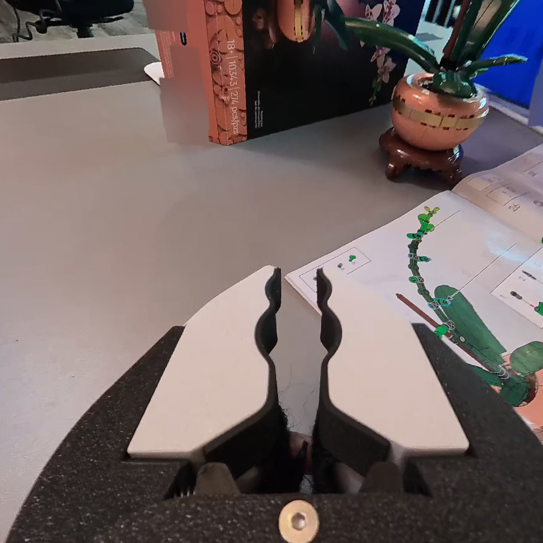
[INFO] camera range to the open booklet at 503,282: 224 millimetres
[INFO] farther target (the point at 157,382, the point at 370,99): The point at 370,99
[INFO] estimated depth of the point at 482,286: 221 millimetres
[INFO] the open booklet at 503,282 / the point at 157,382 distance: 242 millimetres
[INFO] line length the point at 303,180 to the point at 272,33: 127 millimetres
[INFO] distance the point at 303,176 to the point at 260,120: 84 millimetres
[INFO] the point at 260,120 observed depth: 349 millimetres
